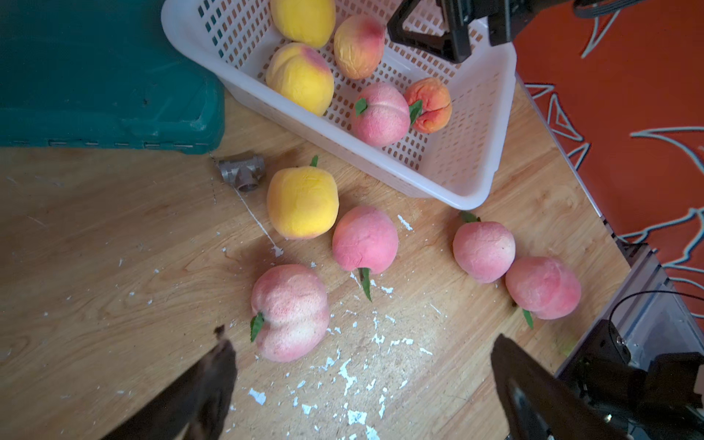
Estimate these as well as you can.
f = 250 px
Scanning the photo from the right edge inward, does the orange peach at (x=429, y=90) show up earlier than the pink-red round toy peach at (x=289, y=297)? yes
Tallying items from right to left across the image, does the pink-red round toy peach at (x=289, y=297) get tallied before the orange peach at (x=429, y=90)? no
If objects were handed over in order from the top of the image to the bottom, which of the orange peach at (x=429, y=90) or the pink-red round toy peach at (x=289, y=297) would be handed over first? the orange peach
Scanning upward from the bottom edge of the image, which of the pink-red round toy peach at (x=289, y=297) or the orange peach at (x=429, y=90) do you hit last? the orange peach
